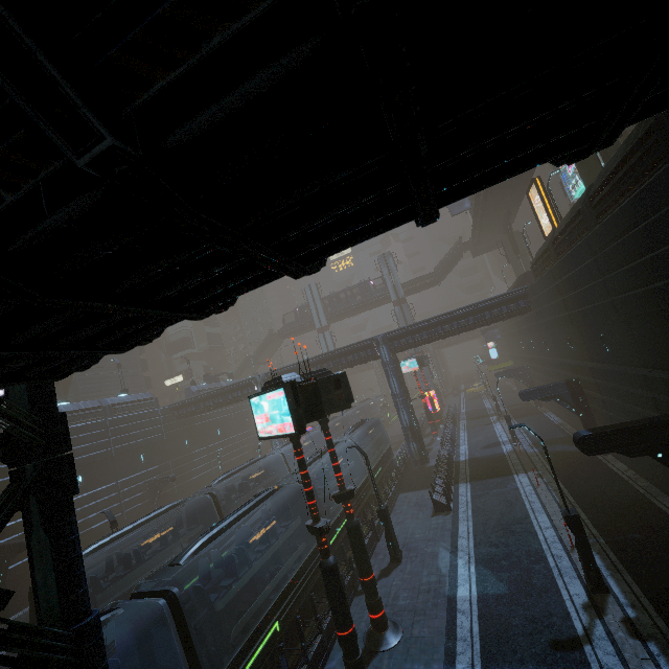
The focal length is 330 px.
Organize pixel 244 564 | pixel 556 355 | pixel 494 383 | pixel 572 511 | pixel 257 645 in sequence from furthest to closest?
1. pixel 494 383
2. pixel 556 355
3. pixel 244 564
4. pixel 572 511
5. pixel 257 645

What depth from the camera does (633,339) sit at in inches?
535

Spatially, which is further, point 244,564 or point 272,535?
point 272,535

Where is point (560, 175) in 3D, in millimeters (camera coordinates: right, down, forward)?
(26513, -18675, 39188)

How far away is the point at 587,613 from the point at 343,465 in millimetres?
14407

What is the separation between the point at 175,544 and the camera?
16.7 meters

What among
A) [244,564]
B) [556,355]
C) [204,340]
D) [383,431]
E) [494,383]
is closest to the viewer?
[244,564]

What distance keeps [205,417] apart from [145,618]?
37127 millimetres

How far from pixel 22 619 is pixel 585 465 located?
37.3 metres

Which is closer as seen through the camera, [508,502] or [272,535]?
[272,535]

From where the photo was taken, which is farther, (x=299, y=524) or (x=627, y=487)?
(x=627, y=487)

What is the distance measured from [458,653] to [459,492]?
1220cm

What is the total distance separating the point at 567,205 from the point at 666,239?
173 feet

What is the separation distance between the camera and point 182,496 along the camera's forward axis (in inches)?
1484

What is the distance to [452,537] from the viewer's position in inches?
659

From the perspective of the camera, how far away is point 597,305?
50.2ft

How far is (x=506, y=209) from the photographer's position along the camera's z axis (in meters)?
40.3

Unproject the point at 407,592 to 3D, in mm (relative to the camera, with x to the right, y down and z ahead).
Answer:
(2980, 10568, 13719)

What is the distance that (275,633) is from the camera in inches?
458

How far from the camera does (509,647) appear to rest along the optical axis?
9.99 meters

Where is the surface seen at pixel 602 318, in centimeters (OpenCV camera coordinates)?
(1220, -74, 1522)

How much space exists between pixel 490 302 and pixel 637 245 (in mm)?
17054

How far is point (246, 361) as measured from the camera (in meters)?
64.8
